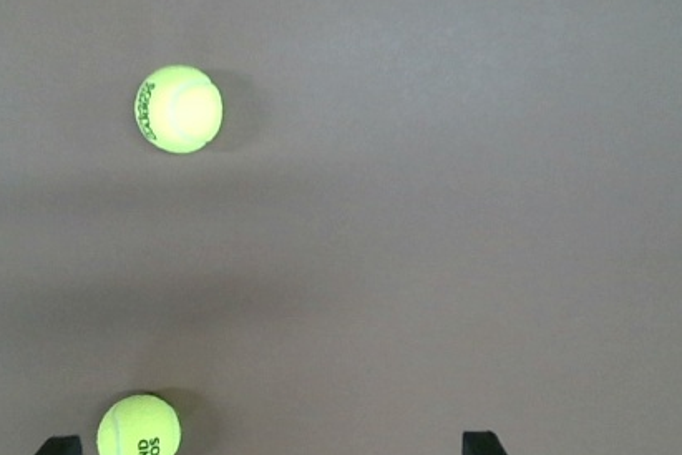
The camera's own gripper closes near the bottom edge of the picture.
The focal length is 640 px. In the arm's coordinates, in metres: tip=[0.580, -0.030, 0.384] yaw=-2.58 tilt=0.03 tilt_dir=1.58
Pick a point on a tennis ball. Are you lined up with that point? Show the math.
Tennis ball: at (140, 432)
Going straight down, the gripper lands at: (305, 216)
Offset right in the picture: about -0.133 m
Offset up in the picture: about -0.166 m
Picture right, in the arm's axes = (cos(yaw), sin(yaw)) = (cos(-2.58), sin(-2.58)) = (-0.846, -0.533)
Picture up, in the arm's axes = (-sin(yaw), cos(yaw)) = (0.533, -0.846)
Move = offset right * picture right + offset up * picture up = -0.133 * (-0.846, -0.533) + (-0.166) * (0.533, -0.846) = (0.024, 0.211) m
Goal = tip + move = (0.580, -0.030) + (0.024, 0.211) = (0.604, 0.181) m
Length of the move = sqrt(0.024^2 + 0.211^2) = 0.212 m
Lined up (within 0.02 m)? 0.212 >= 0.02, so no
